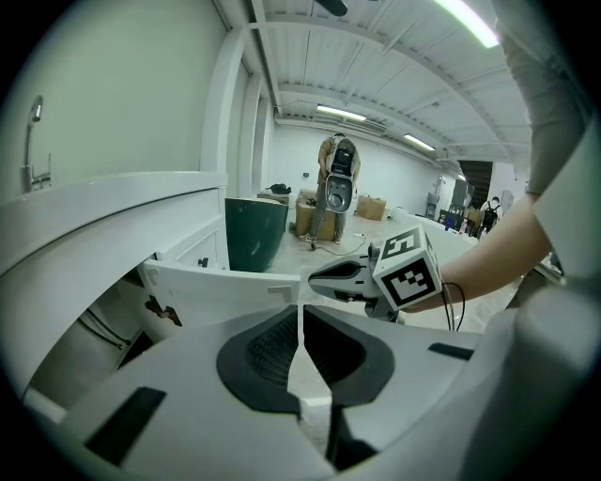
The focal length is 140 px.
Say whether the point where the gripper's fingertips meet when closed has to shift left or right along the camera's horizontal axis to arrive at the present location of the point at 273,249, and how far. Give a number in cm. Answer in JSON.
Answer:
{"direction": "left", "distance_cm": 21.4}

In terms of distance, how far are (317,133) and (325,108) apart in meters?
1.192

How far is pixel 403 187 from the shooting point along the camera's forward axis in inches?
173.52

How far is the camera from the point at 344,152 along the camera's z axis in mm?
1491

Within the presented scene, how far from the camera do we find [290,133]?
360.0cm

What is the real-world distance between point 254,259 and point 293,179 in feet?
12.107

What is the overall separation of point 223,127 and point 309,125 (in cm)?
324.1

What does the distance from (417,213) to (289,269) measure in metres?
6.088

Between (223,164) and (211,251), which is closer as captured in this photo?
(211,251)

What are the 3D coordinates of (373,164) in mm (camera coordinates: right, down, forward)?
(2409, -2470, 4089)

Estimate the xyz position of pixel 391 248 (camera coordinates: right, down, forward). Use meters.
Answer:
(0.120, 0.012, 0.169)

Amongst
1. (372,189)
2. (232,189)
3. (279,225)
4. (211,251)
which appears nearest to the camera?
(211,251)

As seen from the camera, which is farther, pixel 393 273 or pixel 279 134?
pixel 279 134

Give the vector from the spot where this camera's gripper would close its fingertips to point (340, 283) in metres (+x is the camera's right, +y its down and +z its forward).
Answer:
(0.053, 0.014, 0.099)

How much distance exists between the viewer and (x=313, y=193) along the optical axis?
2265 mm

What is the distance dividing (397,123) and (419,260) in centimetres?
472.6

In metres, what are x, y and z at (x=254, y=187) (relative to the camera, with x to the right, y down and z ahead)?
(-0.982, -1.124, 2.889)

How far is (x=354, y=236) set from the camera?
96.37 inches

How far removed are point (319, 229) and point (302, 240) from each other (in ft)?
0.945

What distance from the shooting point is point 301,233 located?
2050 millimetres

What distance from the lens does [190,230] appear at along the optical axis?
12.10 inches

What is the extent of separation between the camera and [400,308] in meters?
0.149

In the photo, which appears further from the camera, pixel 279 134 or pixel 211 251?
pixel 279 134

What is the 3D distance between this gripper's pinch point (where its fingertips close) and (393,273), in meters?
0.101

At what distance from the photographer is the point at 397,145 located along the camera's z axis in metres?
3.585

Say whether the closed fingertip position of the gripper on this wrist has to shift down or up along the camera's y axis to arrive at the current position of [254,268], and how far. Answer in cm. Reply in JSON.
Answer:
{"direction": "down", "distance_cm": 17.9}

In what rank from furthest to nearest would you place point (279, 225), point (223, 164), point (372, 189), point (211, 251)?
1. point (372, 189)
2. point (223, 164)
3. point (279, 225)
4. point (211, 251)
